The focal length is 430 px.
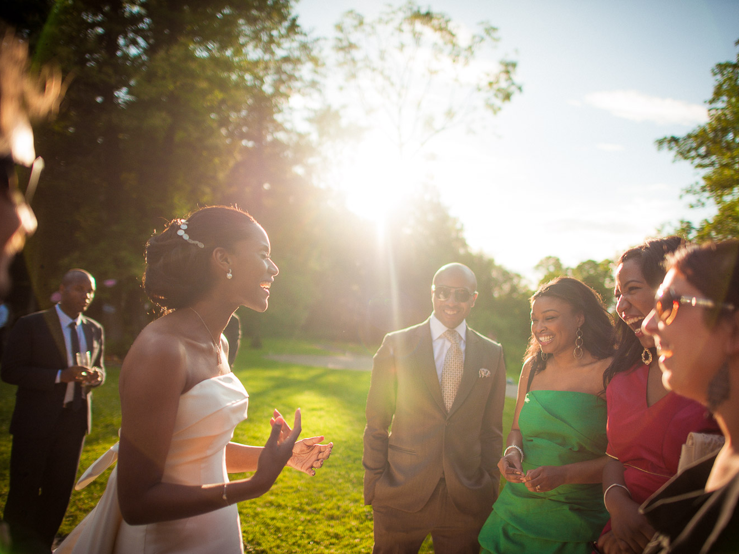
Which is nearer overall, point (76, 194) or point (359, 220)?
point (76, 194)

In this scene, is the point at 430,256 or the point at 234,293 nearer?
the point at 234,293

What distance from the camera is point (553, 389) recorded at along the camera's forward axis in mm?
3392

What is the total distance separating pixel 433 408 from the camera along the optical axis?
4.04m

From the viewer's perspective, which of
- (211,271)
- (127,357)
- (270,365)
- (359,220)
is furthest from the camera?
(359,220)

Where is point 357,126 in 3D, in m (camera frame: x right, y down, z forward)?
(-0.79, -10.64, 30.11)

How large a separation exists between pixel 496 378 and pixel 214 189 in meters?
23.1

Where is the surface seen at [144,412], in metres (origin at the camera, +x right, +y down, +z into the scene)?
(-1.03, 0.62, 2.00)

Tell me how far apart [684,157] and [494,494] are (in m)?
21.6

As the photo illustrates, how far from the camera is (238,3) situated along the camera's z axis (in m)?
19.2

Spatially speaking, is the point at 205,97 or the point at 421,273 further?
the point at 421,273

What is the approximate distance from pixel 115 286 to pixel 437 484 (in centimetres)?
2083

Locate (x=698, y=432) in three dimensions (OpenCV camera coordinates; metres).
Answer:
(1.82, 0.86, 2.28)

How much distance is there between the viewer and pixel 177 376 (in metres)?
2.13

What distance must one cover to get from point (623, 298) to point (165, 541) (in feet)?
10.4

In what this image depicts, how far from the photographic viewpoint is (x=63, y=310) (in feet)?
18.5

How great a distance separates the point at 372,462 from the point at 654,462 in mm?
2432

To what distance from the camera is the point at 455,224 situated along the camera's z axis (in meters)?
42.8

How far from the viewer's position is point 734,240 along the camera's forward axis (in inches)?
66.2

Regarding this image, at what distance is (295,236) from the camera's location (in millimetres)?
33993

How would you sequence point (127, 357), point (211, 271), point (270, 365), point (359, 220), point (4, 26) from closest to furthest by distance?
point (4, 26) → point (127, 357) → point (211, 271) → point (270, 365) → point (359, 220)

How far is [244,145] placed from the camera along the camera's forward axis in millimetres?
32216

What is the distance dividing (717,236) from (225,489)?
20128mm
